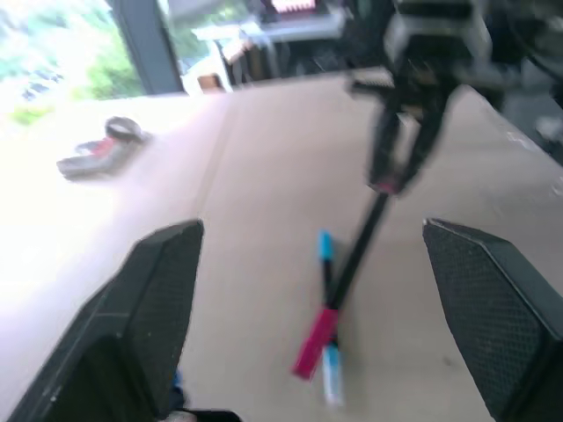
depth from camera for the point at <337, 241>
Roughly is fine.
30 cm
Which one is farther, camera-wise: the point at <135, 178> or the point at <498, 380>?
the point at <135, 178>
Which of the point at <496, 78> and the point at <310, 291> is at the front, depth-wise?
the point at <496, 78>
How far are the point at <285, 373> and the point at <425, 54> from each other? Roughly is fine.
21 cm
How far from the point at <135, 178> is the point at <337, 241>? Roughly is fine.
30 cm
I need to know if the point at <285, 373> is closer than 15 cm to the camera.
no
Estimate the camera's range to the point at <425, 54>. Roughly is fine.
21 cm
